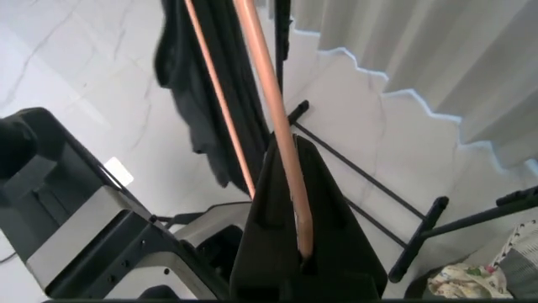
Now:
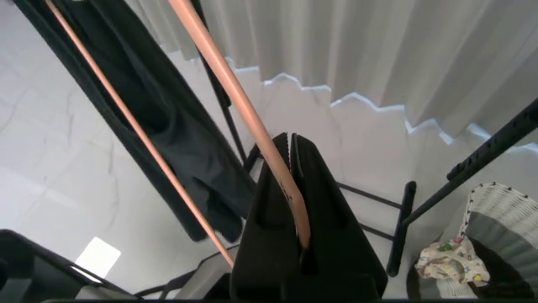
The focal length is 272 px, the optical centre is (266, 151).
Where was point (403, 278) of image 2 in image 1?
[404, 287]
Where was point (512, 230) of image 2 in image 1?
out of view
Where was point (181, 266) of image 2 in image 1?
[189, 206]
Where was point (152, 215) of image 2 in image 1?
[174, 150]
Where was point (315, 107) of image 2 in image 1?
[366, 92]
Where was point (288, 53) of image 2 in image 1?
[357, 26]
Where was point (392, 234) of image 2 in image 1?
[406, 242]
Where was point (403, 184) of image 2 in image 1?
[434, 197]
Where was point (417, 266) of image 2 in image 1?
[431, 280]
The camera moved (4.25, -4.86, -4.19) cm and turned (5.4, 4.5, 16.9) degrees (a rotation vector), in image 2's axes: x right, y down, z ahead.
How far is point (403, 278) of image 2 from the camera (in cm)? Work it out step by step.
Match in image 1: (404, 287)
Lens distortion: small
With the camera's turn undone = (404, 287) rotated by (-5.4, -4.5, -16.9) degrees = (421, 270)
Disparity in x = 421 - 403 = 18 px
Pixels from centre = 421 - 266 = 155 px
Depth = (focal length * move right - pixels from centre * move ahead) / disparity = (272 * 4.25 - 155 * (-4.19)) / 18 = (1156 - (-649.45)) / 18 = 1805.45 / 18 = 100.3 cm
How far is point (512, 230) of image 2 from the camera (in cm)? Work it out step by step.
Match in image 1: out of view, so can't triangulate
Estimated depth: about 77.4 cm
